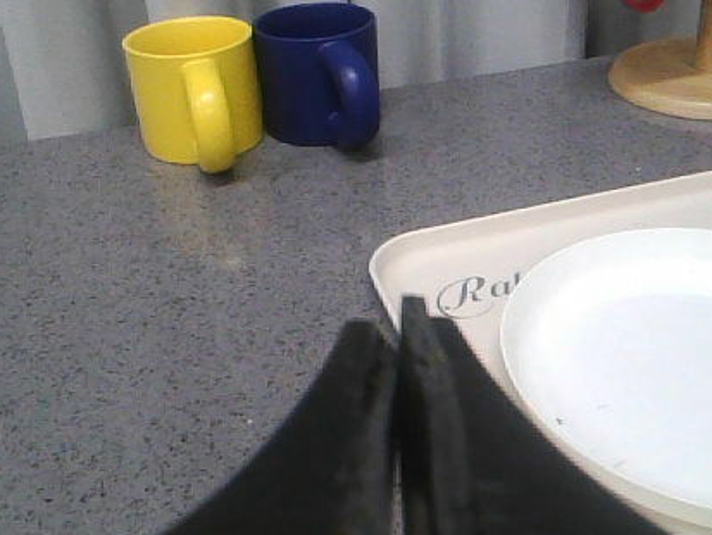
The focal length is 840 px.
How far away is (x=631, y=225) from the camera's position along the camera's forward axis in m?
0.479

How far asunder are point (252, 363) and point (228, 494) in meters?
0.337

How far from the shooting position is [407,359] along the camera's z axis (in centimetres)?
10.5

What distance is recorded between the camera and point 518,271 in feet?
1.477

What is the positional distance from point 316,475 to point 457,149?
522 millimetres

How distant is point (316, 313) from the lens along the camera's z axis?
43.7 cm

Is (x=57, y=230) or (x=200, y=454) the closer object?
(x=200, y=454)

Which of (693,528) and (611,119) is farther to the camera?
(611,119)

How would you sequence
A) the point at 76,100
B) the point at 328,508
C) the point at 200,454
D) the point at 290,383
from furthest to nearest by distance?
the point at 76,100 → the point at 290,383 → the point at 200,454 → the point at 328,508

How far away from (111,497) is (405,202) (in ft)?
0.827

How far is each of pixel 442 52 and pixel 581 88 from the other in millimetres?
120

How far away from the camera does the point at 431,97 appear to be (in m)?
0.662

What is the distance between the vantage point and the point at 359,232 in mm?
499

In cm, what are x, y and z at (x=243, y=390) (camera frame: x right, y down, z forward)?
(-5.0, 5.5, 39.3)

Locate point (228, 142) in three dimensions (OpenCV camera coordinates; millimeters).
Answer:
(-82, -80, 542)

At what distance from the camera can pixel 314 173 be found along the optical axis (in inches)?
22.29

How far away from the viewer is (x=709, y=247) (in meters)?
0.429

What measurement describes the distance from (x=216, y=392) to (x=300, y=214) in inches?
6.21

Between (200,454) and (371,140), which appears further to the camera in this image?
(371,140)

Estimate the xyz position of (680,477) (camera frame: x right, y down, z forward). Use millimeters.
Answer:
(124, 79, 329)

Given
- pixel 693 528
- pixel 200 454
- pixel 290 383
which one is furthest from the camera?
pixel 290 383

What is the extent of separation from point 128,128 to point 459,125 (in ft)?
0.832

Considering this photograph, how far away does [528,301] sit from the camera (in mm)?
409
